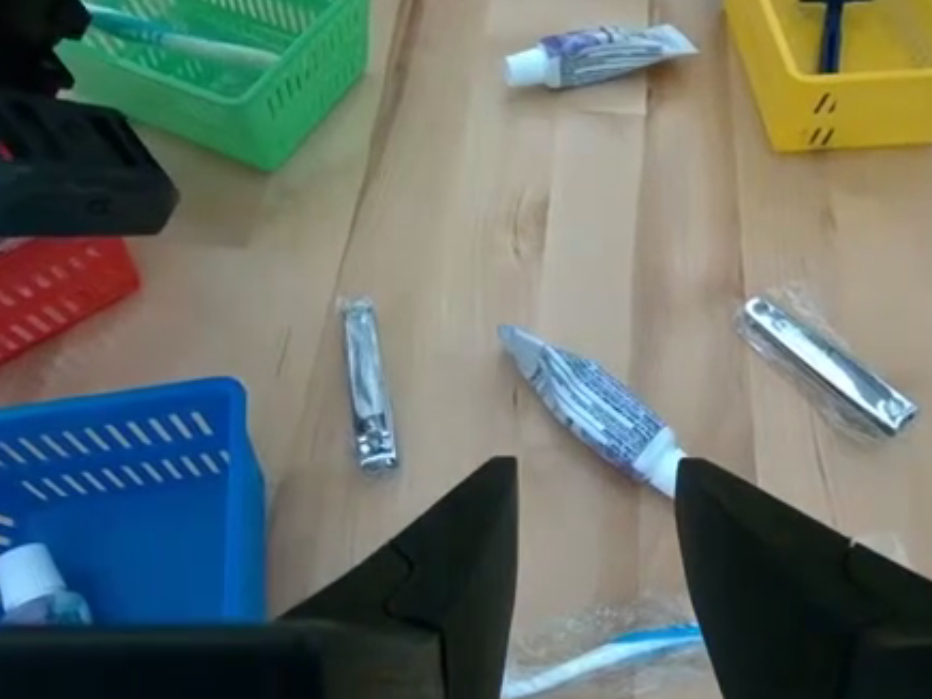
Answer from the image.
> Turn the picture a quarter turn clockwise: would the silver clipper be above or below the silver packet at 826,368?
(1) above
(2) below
1
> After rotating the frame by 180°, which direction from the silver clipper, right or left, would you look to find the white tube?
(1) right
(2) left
2
